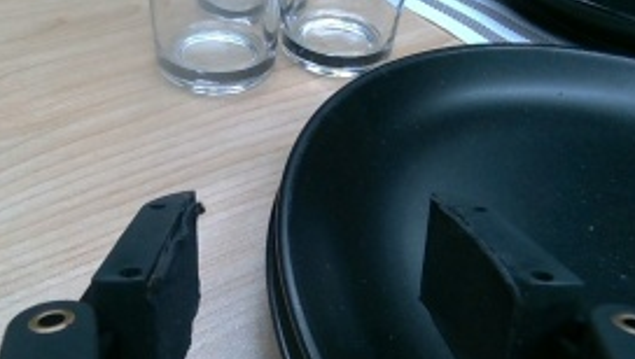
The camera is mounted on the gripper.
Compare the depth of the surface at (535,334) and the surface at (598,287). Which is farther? the surface at (598,287)
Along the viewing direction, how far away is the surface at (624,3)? approximately 34.6cm
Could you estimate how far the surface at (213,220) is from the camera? approximately 17.6cm
